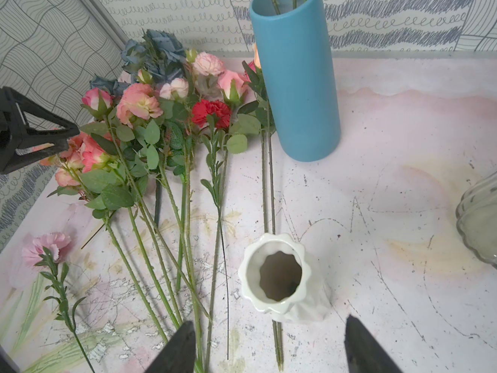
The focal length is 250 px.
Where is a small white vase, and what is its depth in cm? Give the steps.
Location: (299, 301)
Opposite edges: (251, 301), (311, 266)
Apparent span = √((311 − 251)² + (301 − 266)²) = 69 px
Physical span ≈ 4.6 cm
Depth = focal length × physical span / apparent span = 250 × 4.6 / 69 = 16.7 cm
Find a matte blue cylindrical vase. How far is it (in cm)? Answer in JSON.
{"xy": [291, 34], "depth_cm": 24.3}
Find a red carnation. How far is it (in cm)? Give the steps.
Location: (204, 108)
Opposite edges: (192, 111), (229, 116)
Apparent span = √((229 − 192)² + (116 − 111)²) = 37 px
Physical span ≈ 6.5 cm
Depth = focal length × physical span / apparent span = 250 × 6.5 / 37 = 43.9 cm
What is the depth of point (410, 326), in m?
0.284
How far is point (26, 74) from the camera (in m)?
0.554
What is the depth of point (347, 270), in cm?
32.7
